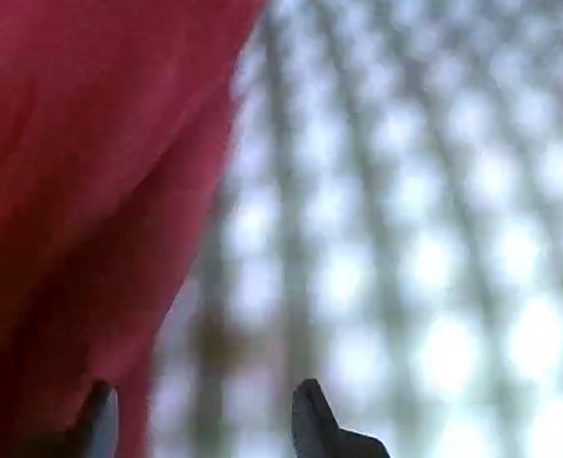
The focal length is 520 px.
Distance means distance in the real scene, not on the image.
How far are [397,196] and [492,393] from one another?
2.92 inches

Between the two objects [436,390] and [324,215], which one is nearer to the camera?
[436,390]

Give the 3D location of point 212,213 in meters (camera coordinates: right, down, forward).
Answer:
(-0.025, -0.006, 0.189)

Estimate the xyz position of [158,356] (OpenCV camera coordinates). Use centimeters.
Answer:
(-3.9, 4.1, 15.9)

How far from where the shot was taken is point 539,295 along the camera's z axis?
0.145 metres

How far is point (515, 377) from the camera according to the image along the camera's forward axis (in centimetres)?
13.3

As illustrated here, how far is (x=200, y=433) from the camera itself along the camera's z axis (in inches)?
5.55

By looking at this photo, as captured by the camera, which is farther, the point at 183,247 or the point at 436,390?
the point at 183,247

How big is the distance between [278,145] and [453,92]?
0.250ft

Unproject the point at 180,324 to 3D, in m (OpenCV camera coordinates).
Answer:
(-0.033, 0.031, 0.165)

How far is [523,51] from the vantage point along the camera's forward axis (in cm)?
20.7

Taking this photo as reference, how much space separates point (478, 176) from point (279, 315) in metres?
0.086

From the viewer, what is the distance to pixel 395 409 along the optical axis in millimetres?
134

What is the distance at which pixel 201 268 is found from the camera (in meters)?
0.176

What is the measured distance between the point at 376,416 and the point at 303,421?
0.039 m

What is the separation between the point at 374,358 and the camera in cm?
14.5

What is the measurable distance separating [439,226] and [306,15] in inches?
5.69

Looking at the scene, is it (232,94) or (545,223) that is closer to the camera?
(545,223)

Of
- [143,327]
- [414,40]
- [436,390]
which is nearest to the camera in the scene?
[436,390]

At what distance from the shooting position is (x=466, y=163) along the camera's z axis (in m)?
0.178

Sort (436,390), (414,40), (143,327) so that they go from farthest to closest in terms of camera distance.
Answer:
(414,40) > (143,327) > (436,390)

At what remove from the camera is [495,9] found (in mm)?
227

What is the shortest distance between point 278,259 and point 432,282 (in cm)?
5.1
